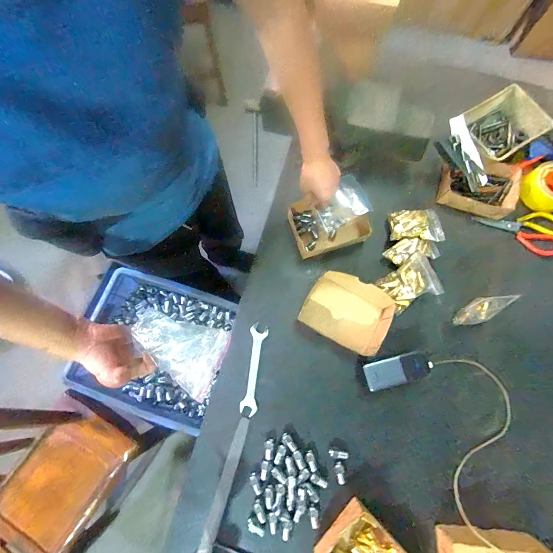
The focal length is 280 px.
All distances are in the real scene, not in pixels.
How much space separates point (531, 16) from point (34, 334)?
2.45 meters

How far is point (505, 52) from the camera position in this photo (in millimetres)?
1705

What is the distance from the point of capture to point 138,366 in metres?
0.41

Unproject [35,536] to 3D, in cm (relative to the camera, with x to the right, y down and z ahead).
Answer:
(-61.0, 65.6, 71.4)

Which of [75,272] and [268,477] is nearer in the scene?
[268,477]

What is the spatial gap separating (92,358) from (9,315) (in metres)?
0.10

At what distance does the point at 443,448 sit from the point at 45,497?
38.63 inches

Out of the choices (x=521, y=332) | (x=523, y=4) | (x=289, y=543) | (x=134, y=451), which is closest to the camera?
(x=289, y=543)

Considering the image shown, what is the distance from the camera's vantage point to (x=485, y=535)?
1.599 ft

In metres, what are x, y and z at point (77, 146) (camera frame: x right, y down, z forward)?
(-0.203, -0.132, 0.288)

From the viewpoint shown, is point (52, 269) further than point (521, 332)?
Yes

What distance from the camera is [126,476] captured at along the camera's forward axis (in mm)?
1024

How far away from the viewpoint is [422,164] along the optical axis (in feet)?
2.27

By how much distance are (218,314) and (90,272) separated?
2.779ft

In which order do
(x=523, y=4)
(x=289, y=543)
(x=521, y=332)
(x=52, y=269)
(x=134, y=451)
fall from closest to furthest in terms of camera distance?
(x=289, y=543) < (x=521, y=332) < (x=134, y=451) < (x=52, y=269) < (x=523, y=4)

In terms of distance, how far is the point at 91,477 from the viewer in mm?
743

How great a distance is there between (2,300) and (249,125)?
60.3cm

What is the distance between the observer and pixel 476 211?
0.68m

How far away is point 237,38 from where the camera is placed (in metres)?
0.59

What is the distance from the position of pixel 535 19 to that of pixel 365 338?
82.00 inches

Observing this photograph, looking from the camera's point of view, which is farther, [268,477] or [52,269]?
[52,269]

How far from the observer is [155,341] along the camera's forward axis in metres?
0.39

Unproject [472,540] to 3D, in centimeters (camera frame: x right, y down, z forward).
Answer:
(33.2, 44.8, 47.9)
